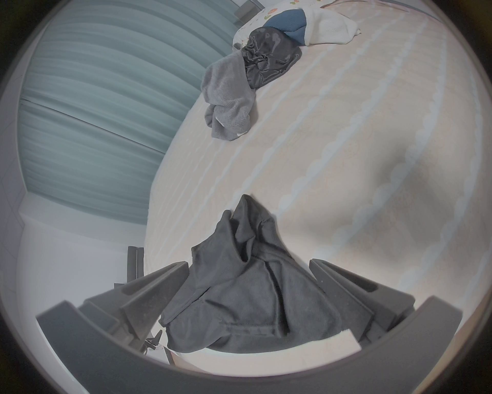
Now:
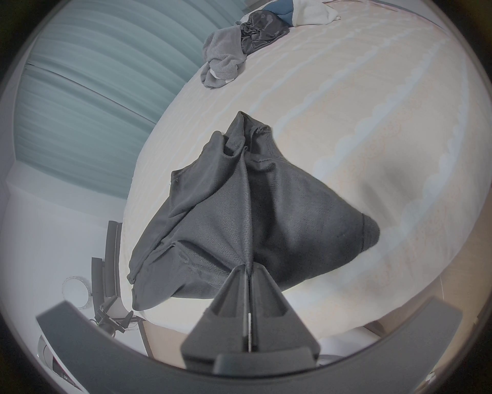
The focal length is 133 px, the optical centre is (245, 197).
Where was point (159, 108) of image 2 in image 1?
[166, 137]
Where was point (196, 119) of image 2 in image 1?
[210, 182]
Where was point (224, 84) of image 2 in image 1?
[235, 137]
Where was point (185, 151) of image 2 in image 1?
[205, 227]
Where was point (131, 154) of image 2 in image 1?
[143, 183]
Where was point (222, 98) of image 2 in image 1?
[237, 162]
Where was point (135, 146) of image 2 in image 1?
[147, 175]
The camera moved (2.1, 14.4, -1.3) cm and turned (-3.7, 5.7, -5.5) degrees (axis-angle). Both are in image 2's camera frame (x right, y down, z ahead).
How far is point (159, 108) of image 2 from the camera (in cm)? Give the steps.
Match in image 1: (166, 137)
Lens distortion: too large to triangulate
Depth ~ 112.2 cm
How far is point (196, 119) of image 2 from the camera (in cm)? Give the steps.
Match in image 1: (210, 182)
Lens distortion: too large to triangulate
Depth ~ 31.4 cm
